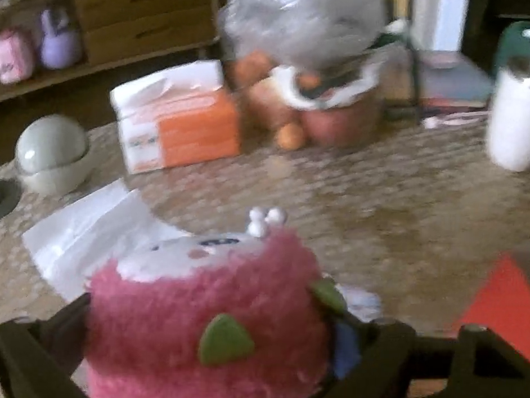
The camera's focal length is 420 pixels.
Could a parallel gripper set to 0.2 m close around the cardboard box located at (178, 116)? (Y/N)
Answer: Y
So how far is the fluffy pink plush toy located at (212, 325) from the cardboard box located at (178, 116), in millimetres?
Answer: Roughly 361 mm
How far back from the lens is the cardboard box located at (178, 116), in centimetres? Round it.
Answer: Roughly 44 cm
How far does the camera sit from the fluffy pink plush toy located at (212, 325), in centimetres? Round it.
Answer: Roughly 10 cm
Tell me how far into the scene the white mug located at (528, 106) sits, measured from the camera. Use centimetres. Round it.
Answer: Roughly 37 cm
